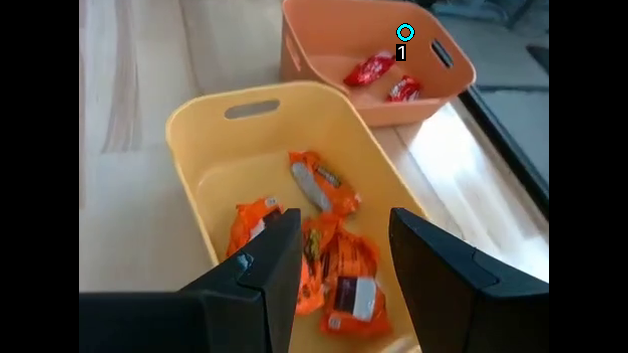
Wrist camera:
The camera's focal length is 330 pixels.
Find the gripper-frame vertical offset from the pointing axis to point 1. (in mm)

Up 74 millimetres.

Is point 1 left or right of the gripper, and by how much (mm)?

Right 97 millimetres.

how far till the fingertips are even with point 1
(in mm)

Approx. 369 millimetres.

